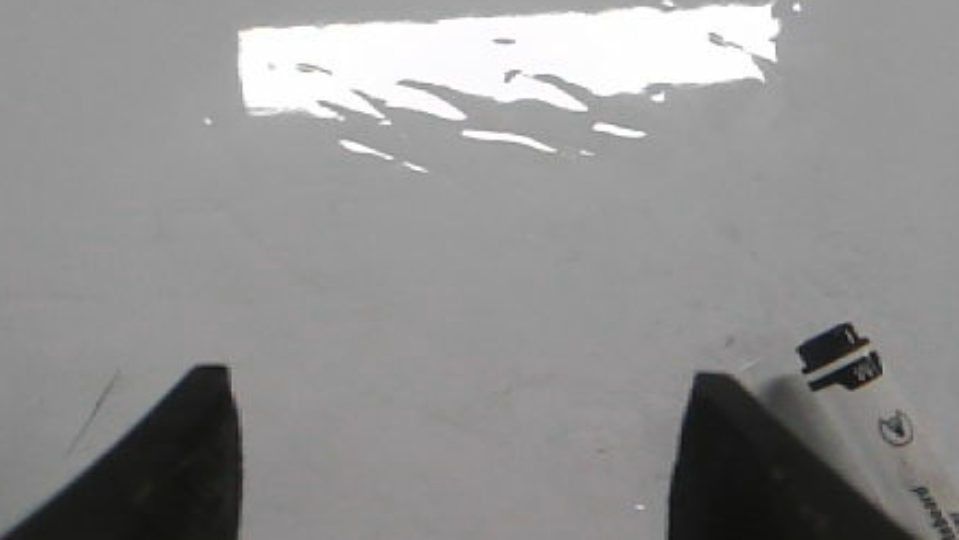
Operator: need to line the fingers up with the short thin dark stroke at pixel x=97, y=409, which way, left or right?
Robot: Left.
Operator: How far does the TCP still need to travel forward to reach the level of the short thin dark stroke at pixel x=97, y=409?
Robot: Roughly 83 millimeters.
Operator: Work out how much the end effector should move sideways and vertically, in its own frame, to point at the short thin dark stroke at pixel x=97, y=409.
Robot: Left: 70 millimeters and down: 52 millimeters.
